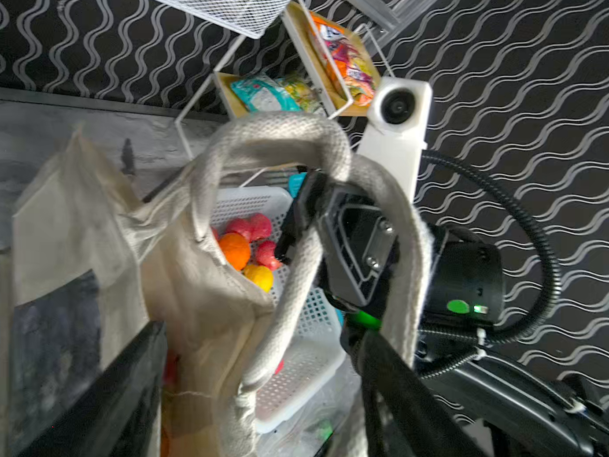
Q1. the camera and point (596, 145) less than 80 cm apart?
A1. yes

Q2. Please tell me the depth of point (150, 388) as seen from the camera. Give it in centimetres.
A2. 8.4 cm

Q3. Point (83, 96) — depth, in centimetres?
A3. 48.5 cm

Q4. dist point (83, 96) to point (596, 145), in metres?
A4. 0.940 m

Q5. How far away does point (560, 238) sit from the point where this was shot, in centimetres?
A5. 62.7 cm

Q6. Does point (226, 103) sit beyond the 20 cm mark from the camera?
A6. yes

